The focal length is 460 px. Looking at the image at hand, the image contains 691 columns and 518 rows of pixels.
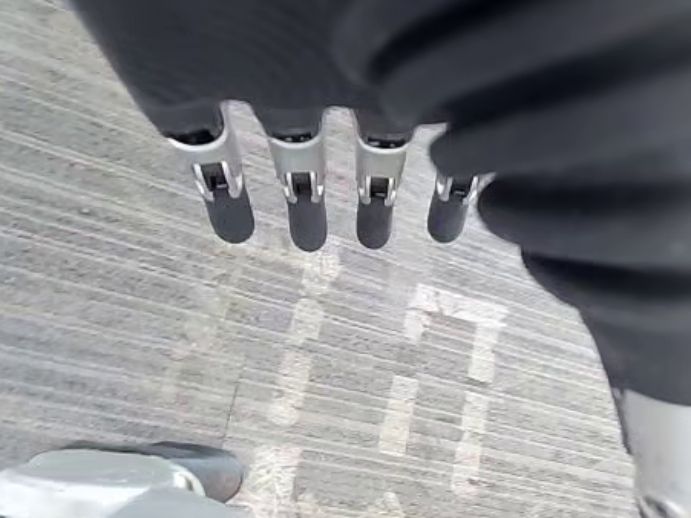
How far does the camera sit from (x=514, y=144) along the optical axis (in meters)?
0.059

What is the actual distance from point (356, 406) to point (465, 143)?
0.602 m

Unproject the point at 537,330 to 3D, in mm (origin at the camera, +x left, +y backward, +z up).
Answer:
(-311, -718, -115)

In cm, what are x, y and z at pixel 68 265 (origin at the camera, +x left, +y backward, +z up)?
(31.6, -58.9, -1.0)

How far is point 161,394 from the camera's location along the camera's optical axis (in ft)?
1.889

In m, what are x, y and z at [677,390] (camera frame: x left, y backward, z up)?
(-0.049, -0.062, -0.019)

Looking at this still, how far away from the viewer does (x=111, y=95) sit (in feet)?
2.133

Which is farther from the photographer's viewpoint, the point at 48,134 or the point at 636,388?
the point at 48,134

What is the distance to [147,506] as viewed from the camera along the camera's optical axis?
0.263m

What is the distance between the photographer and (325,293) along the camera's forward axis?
0.656m

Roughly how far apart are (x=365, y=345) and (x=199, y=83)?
0.590 meters

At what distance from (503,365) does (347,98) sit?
2.240 feet

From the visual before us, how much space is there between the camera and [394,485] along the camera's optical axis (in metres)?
0.612

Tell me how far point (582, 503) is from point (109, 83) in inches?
35.27

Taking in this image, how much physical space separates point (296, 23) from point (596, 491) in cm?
83.1

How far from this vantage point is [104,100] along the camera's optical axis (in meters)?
0.646

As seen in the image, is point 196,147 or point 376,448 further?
point 376,448

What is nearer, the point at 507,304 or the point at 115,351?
the point at 115,351

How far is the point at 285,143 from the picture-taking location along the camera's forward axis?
0.487 ft

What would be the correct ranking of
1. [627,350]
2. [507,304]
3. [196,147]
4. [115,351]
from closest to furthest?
[627,350] → [196,147] → [115,351] → [507,304]

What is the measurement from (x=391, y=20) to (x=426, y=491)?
67.1 cm

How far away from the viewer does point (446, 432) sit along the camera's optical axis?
25.35 inches

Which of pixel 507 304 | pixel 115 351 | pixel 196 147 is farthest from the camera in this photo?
pixel 507 304
